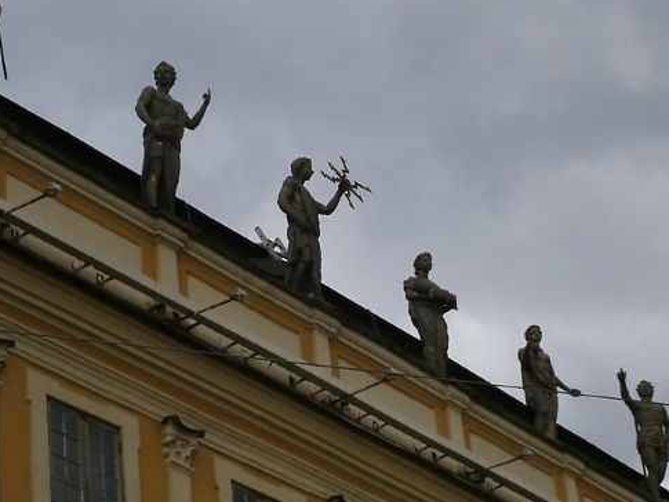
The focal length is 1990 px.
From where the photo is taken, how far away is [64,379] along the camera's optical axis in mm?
21618

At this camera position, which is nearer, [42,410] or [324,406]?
[42,410]

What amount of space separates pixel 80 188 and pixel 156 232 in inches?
49.8

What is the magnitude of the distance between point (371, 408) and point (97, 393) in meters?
4.82

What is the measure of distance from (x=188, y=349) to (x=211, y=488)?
163 cm

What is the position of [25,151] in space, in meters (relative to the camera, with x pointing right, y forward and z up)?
(-3.52, 22.62, 1.14)

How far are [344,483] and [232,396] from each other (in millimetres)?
2336

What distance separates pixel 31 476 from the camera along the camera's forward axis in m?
20.4

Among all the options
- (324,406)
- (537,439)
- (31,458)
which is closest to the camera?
(31,458)

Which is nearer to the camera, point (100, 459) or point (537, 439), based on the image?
point (100, 459)

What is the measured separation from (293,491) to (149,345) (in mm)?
2833

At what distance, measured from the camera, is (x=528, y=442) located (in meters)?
29.6

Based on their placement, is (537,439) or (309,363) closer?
(309,363)

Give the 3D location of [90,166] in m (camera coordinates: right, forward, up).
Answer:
(-3.11, 25.30, 1.08)

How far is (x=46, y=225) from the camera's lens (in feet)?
73.7

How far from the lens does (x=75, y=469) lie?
21.2 metres

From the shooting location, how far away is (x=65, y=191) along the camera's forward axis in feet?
75.7

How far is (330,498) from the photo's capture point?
2467 cm

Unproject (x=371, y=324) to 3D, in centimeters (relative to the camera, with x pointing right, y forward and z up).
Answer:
(56, 2968, -110)

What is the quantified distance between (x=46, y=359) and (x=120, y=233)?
2.67 m

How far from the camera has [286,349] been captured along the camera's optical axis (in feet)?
83.1

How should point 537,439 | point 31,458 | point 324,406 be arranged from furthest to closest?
point 537,439 → point 324,406 → point 31,458

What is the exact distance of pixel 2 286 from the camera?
2124 cm
